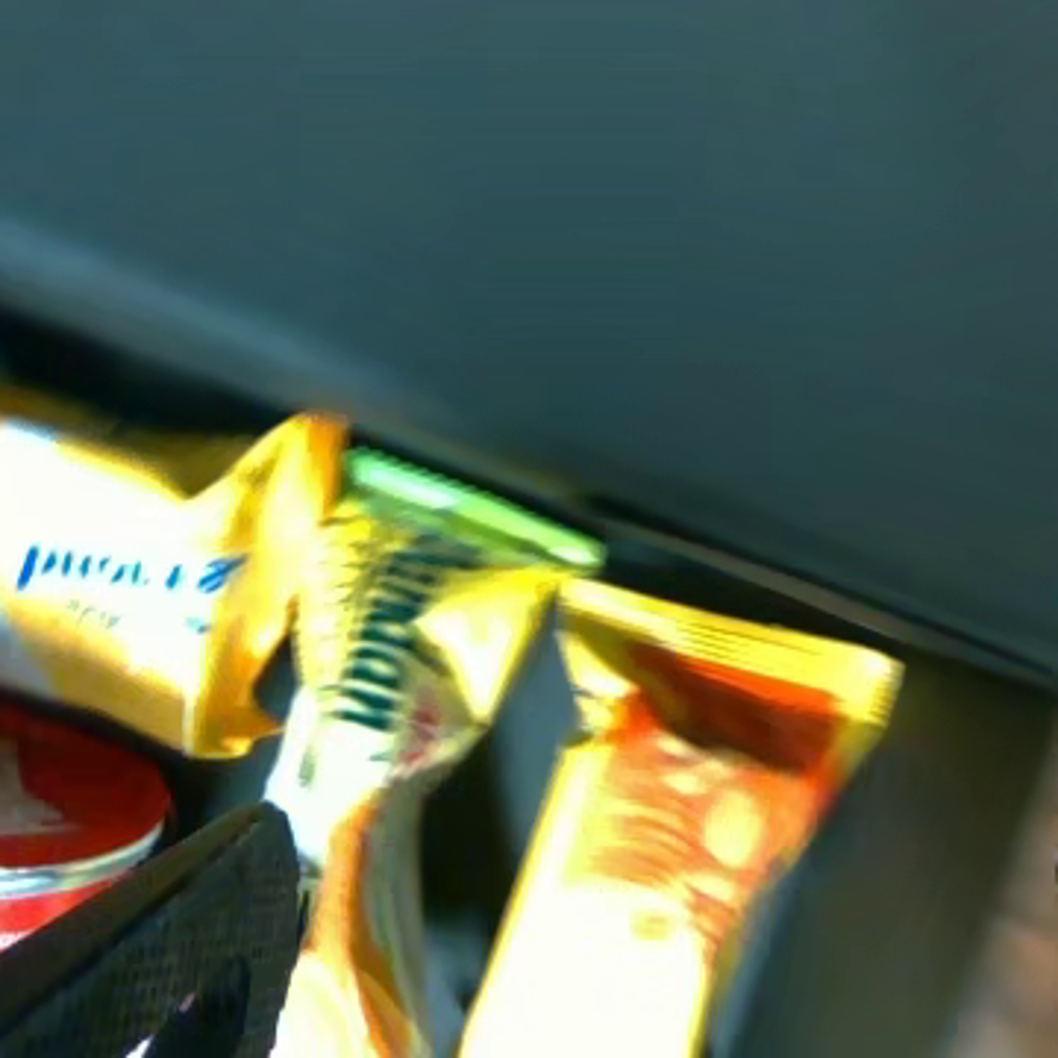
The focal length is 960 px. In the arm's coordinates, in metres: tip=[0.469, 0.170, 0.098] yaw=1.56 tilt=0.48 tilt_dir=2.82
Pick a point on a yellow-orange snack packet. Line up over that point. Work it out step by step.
Yellow-orange snack packet: pixel (77, 571)
Spot straight below the gripper: (599, 731)
Gap right in the image ~ -0.086 m
Gap up in the image ~ 0.029 m
Image right, in the arm's axes = (cos(yaw), sin(yaw)) = (cos(1.56), sin(1.56)) = (0.011, 1.000)
Image up, in the arm's axes = (-sin(yaw), cos(yaw)) = (-1.000, 0.011)
Move = gap right * image right + gap up * image up = -0.086 * (0.011, 1.000) + 0.029 * (-1.000, 0.011) = (-0.030, -0.086) m
Goal = tip + move = (0.469, 0.170) + (-0.030, -0.086) = (0.439, 0.084) m
Distance to move = sqrt((-0.030)**2 + (-0.086)**2) = 0.091 m
Already lined up (within 0.02 m)? 0.091 >= 0.02, so no
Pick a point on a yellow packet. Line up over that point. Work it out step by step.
Yellow packet: pixel (445, 568)
Spot straight below the gripper: (599, 731)
Gap right in the image ~ -0.027 m
Gap up in the image ~ 0.030 m
Image right, in the arm's axes = (cos(yaw), sin(yaw)) = (cos(1.56), sin(1.56)) = (0.011, 1.000)
Image up, in the arm's axes = (-sin(yaw), cos(yaw)) = (-1.000, 0.011)
Move = gap right * image right + gap up * image up = -0.027 * (0.011, 1.000) + 0.030 * (-1.000, 0.011) = (-0.030, -0.027) m
Goal = tip + move = (0.469, 0.170) + (-0.030, -0.027) = (0.439, 0.143) m
Distance to move = sqrt((-0.030)**2 + (-0.027)**2) = 0.040 m
Already lined up (within 0.02 m)? 0.040 >= 0.02, so no
